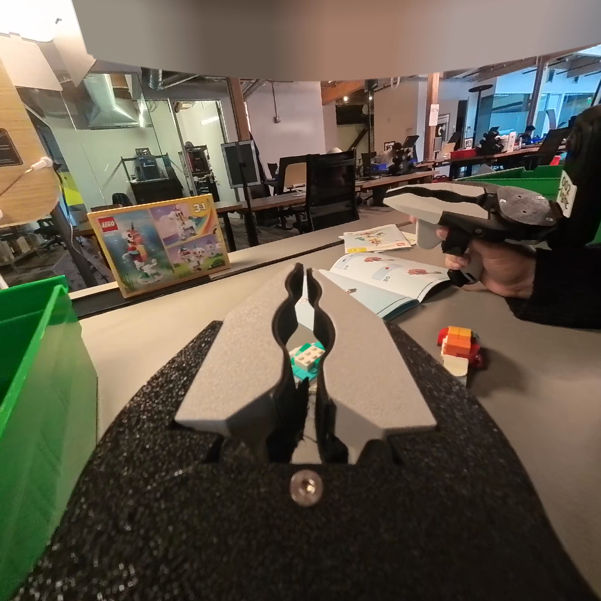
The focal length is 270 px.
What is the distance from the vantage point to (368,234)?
0.644 meters

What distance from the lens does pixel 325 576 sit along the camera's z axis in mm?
41

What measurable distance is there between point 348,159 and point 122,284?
2.118m

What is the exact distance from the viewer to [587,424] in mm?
169

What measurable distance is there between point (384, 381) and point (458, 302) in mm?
295

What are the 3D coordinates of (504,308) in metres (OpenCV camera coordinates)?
(0.223, 0.008, 0.296)

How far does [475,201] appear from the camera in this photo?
0.287 m

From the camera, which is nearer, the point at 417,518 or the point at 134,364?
the point at 417,518

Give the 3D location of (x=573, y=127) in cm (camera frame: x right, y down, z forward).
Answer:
(22.8, -14.5, 22.4)

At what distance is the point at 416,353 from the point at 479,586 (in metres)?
0.051

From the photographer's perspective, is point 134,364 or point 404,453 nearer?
point 404,453

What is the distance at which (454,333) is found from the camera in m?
0.222

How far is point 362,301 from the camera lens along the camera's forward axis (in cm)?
32.8

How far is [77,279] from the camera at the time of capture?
2.037 m

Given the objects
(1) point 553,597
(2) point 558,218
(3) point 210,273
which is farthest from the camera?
(3) point 210,273

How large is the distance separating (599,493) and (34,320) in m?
0.410

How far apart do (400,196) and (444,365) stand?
185 mm

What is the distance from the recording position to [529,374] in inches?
8.23

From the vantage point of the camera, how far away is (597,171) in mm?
212

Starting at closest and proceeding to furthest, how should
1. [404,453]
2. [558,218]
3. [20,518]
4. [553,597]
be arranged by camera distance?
[553,597]
[404,453]
[20,518]
[558,218]

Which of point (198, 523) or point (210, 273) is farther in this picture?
point (210, 273)

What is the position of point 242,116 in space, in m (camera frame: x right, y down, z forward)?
(-0.977, -3.118, 4.574)

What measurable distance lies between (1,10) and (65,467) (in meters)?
0.627
